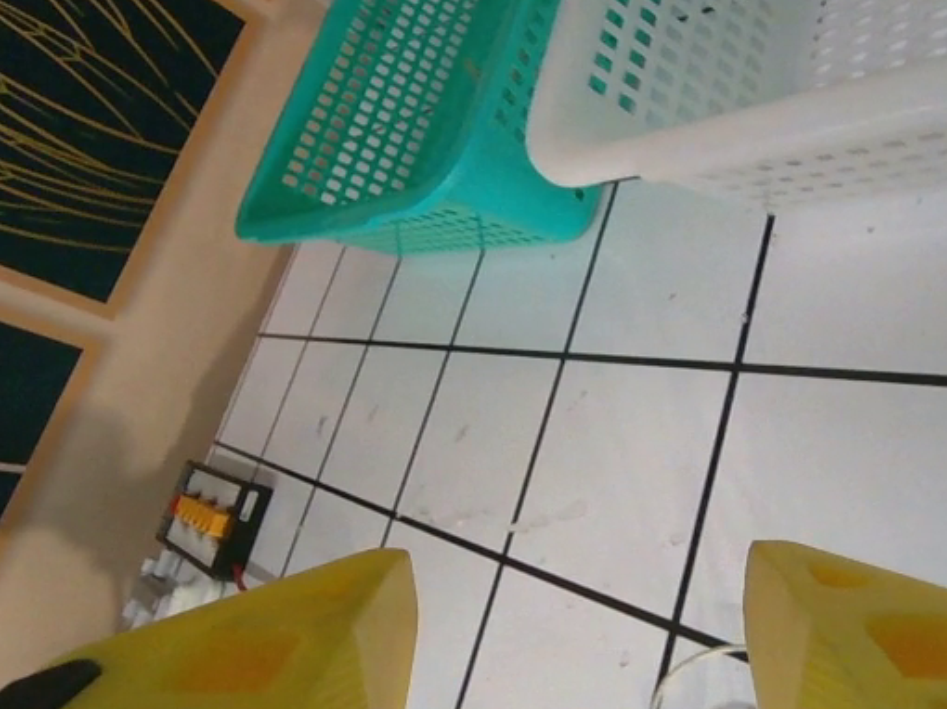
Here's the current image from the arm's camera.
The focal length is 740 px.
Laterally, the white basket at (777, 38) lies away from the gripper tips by 9.2 cm to the right.
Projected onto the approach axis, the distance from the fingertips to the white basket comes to 27.2 cm.
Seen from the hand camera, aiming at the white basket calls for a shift up.
